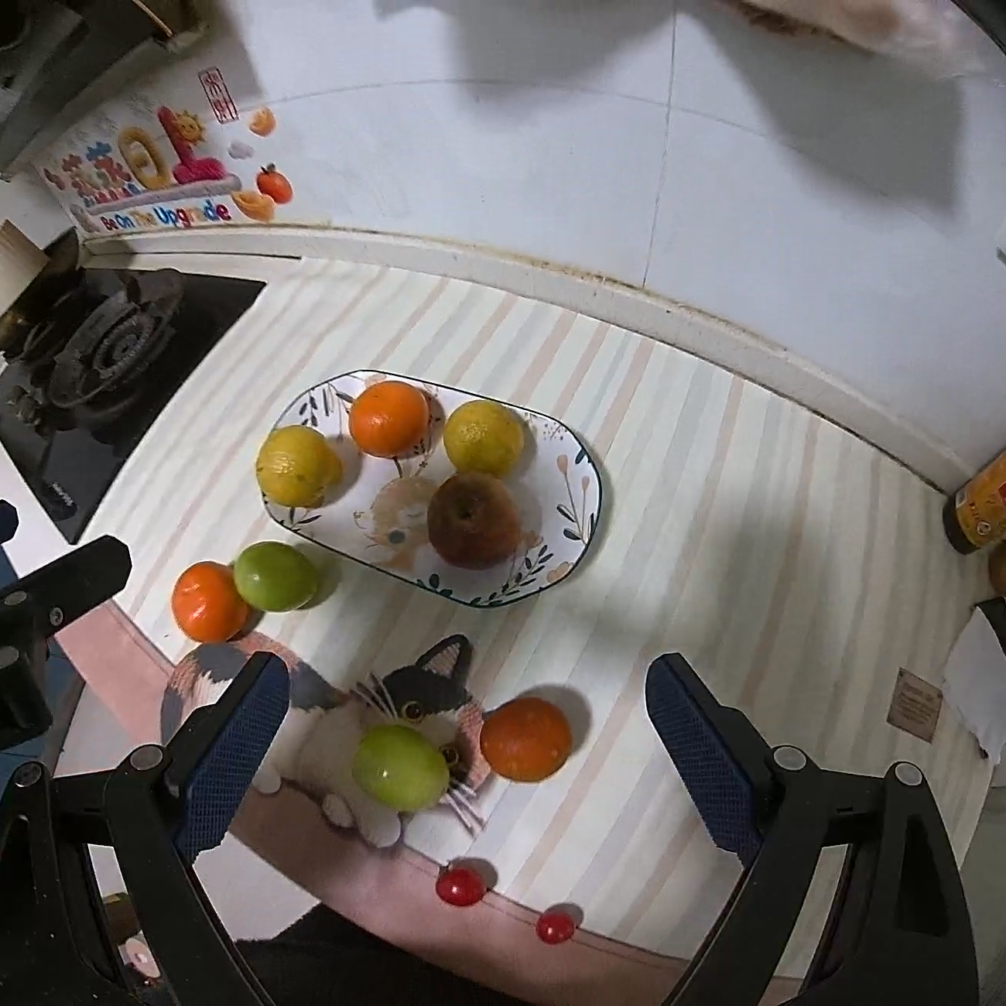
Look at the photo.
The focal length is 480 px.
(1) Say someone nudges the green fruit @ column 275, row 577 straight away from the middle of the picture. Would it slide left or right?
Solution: left
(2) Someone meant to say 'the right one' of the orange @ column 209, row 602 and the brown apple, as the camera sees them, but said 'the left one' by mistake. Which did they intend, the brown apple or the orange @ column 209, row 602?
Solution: the brown apple
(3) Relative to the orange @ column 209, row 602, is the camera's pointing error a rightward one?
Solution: yes
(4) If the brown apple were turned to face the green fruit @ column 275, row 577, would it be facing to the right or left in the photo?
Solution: left
